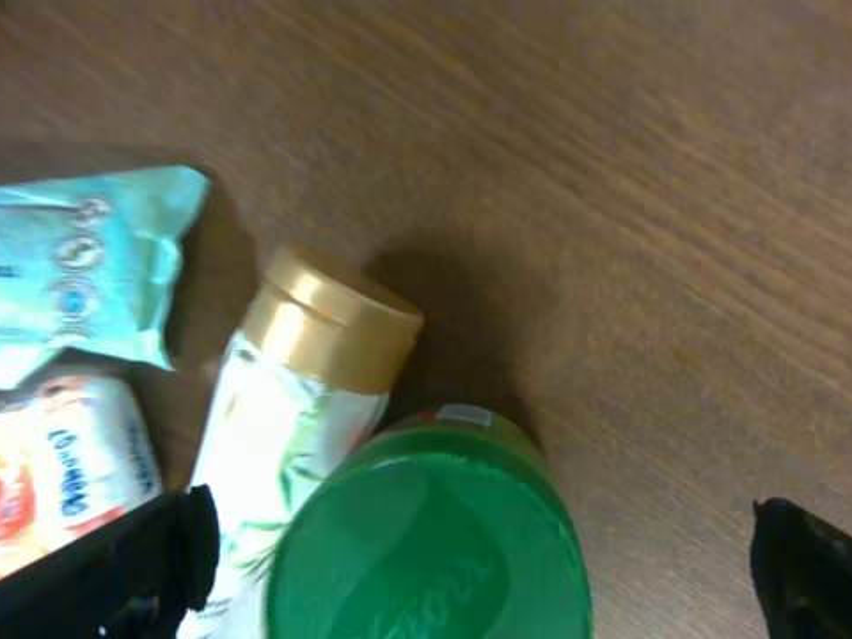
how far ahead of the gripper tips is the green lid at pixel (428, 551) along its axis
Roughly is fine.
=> ~1 cm.
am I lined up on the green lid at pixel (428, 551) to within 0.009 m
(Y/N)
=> N.
